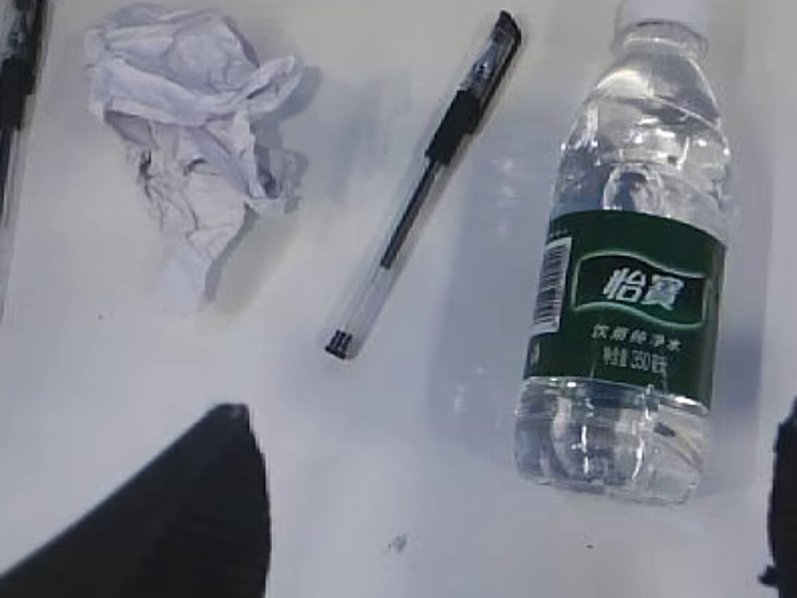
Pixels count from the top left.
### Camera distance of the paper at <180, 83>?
0.359 m.

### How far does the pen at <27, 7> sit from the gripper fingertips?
0.386 m away.

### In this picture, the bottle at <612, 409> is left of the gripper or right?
Right, judging by the image.

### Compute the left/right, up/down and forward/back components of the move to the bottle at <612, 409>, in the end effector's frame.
The gripper should go 0.032 m to the right, 0.096 m down and 0.140 m forward.

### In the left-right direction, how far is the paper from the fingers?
Something like 0.115 m to the left.

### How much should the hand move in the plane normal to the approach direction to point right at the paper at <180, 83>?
To line the gripper up with the paper at <180, 83> in its own frame, it should move 0.115 m to the left and 0.029 m down.

